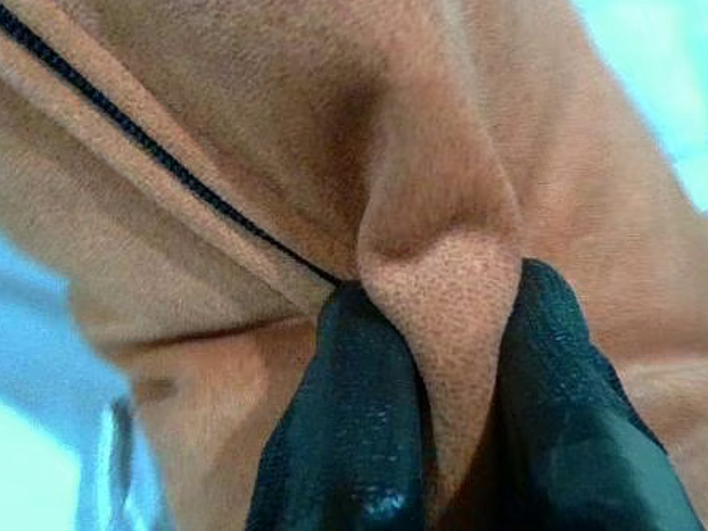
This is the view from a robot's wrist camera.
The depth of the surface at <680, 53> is twenty-nine centimetres.
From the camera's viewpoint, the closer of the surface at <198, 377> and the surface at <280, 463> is the surface at <280, 463>.
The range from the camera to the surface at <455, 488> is seven centimetres.
